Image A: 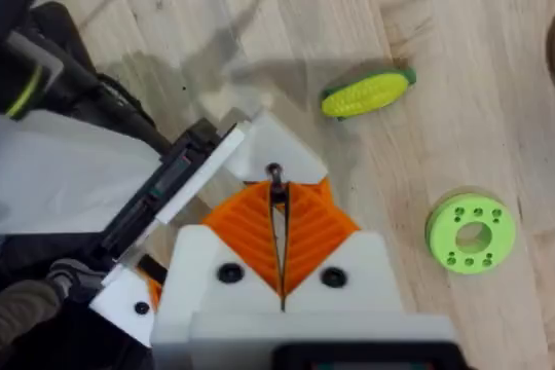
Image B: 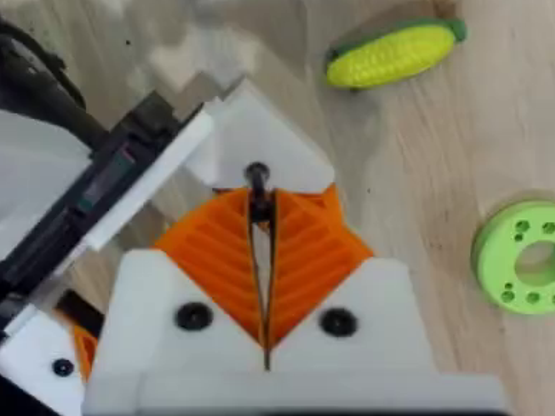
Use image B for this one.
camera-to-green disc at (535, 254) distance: 40.8 cm
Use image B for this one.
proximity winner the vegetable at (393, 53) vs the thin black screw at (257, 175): the thin black screw
